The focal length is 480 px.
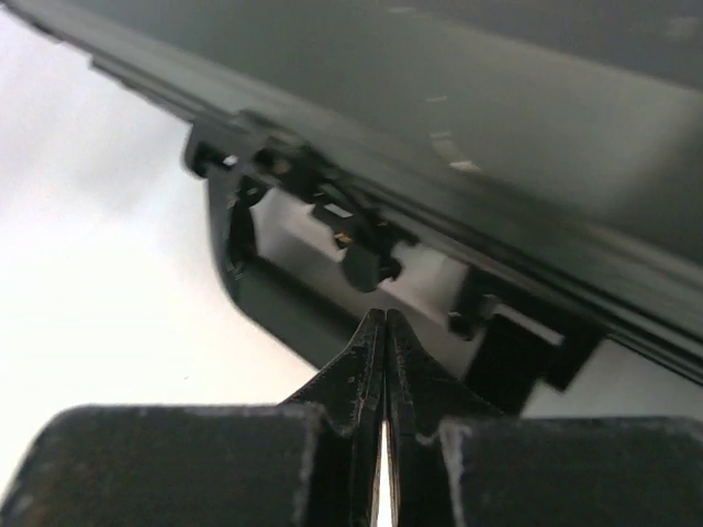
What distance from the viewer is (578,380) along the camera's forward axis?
5.58 inches

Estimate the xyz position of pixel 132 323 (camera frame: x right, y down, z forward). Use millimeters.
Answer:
(-108, 30, 243)

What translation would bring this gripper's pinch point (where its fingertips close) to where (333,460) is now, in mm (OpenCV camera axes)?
(-13, 0, -109)

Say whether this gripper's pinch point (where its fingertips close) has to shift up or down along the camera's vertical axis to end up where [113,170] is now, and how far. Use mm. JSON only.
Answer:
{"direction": "up", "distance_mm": 69}

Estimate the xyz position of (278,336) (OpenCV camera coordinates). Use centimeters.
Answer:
(-2.8, 2.8, 18.5)

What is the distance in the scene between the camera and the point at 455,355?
160mm

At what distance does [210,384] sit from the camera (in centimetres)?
21.2

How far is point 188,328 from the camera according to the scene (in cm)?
22.5

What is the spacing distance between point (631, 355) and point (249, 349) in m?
0.145

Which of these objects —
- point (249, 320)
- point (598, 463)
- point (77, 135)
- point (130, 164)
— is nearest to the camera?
point (598, 463)

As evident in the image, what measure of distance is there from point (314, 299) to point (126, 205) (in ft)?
0.463

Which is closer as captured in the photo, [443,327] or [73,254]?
[443,327]

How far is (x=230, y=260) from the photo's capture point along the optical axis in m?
0.196

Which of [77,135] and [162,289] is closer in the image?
[162,289]

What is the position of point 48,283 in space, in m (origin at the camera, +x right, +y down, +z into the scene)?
(-0.171, 0.012, 0.282)

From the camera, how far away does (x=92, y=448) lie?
33 mm

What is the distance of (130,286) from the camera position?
0.249 meters

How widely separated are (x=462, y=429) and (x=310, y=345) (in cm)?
14.6

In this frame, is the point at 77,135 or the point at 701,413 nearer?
the point at 701,413

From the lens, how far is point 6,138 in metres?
0.336

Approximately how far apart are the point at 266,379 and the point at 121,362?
89mm

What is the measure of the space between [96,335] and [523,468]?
0.874 feet

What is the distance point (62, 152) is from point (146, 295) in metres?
0.127

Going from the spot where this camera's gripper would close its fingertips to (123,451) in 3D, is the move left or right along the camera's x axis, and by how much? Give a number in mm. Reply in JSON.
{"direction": "left", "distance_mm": 26}

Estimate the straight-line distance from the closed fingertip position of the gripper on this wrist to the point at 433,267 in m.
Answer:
0.032

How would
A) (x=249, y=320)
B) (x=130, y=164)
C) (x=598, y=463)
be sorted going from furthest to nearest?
1. (x=130, y=164)
2. (x=249, y=320)
3. (x=598, y=463)

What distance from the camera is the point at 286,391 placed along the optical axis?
0.633 ft
